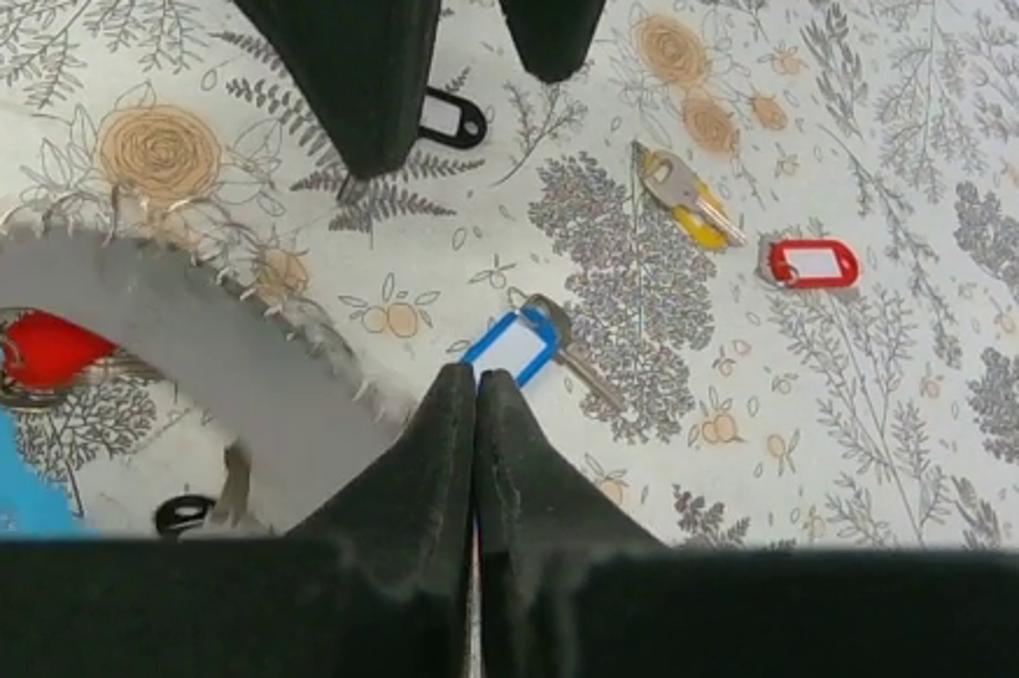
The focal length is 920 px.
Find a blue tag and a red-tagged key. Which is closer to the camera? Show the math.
Blue tag: pixel (516, 348), depth: about 32.4 cm
Red-tagged key: pixel (50, 350), depth: about 25.4 cm
Compare the depths: 25.4 < 32.4
Closer: red-tagged key
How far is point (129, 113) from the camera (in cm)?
30.8
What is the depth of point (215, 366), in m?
0.266
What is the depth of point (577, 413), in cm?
32.7
